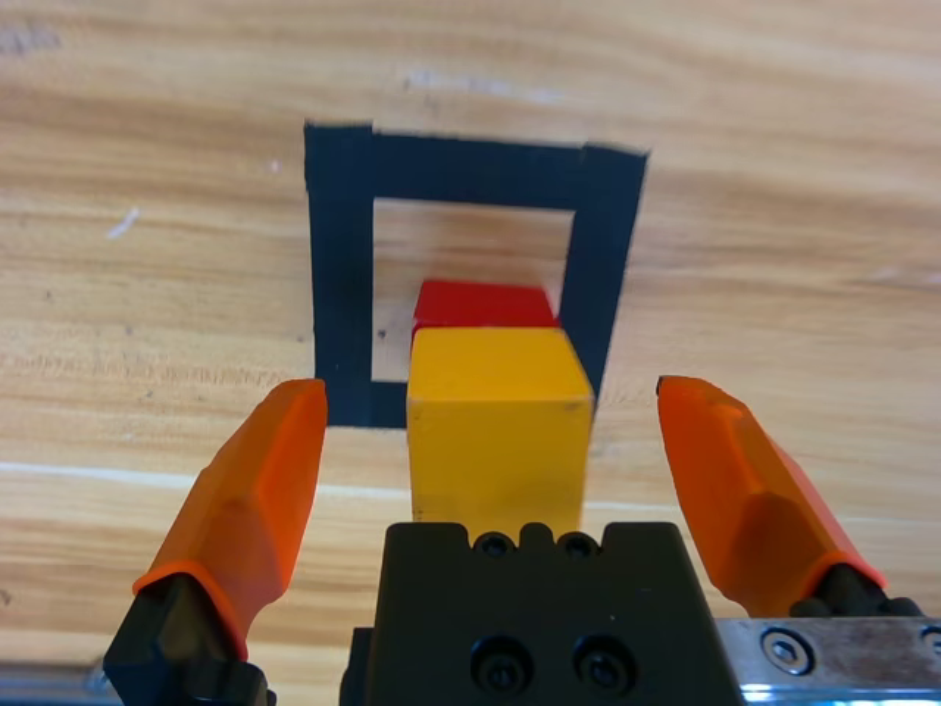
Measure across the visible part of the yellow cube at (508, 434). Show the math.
Physical span: about 3.7 cm
Edge pixels: (408, 434), (590, 434)
Span in the image = 590 - 408 = 182 px
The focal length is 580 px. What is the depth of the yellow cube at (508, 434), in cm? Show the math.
Distance = focal length * physical span / span in the image = 580 * 3.7 / 182 = 11.8 cm
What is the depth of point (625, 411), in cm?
21.0
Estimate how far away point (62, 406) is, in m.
0.21
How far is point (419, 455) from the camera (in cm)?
11.8
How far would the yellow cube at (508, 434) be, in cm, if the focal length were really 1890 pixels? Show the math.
Distance = focal length * physical span / span in the image = 1890 * 3.7 / 182 = 38.4 cm
